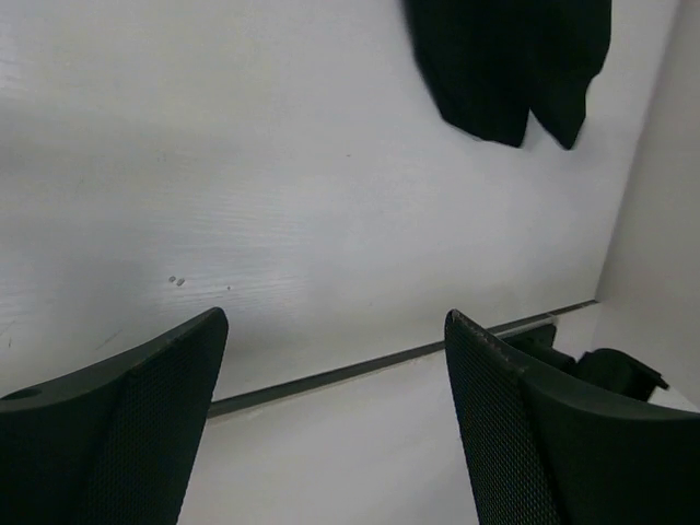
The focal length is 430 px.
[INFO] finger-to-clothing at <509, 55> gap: 30.5 cm
